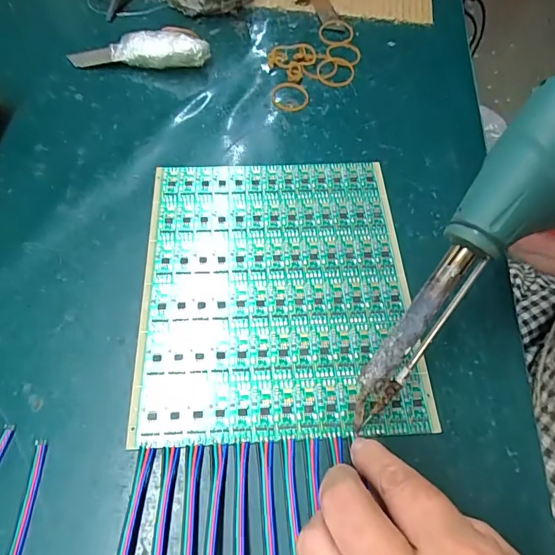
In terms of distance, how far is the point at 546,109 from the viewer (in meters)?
0.191

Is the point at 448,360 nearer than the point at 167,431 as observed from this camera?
No

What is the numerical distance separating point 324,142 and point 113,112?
0.176m

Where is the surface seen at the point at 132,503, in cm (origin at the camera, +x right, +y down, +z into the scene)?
(-7.2, 11.1, 21.1)

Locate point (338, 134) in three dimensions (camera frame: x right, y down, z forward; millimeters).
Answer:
(49, -114, 342)

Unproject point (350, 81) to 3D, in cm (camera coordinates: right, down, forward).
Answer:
(6.4, -17.1, 37.4)

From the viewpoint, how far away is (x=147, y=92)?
1.195 ft

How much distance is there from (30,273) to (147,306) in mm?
82

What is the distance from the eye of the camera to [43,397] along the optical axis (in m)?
0.236

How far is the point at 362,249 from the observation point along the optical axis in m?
0.286

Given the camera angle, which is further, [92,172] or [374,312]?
[92,172]

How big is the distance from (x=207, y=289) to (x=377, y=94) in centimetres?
23.2

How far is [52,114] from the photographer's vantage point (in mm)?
352

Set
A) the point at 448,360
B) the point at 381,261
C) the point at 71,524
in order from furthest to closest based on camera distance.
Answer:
1. the point at 381,261
2. the point at 448,360
3. the point at 71,524

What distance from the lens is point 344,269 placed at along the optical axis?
278 mm

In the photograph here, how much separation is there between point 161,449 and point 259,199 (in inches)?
6.84

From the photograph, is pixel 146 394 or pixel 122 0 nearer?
pixel 146 394

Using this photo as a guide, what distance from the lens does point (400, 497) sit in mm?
168

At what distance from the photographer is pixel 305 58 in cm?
38.2

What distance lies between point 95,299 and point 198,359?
0.078m

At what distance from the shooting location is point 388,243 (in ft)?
0.948

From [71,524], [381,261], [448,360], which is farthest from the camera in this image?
[381,261]

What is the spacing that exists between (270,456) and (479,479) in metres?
0.107
